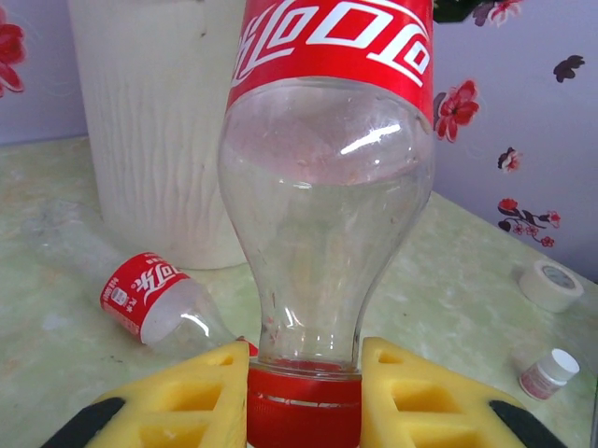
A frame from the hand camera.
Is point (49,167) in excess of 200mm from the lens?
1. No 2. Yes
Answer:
2
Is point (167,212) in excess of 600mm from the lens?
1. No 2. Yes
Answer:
1
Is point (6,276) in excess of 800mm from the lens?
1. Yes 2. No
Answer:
2
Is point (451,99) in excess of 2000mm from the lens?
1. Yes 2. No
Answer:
2
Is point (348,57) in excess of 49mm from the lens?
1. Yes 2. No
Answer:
1
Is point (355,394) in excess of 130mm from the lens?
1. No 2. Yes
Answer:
1
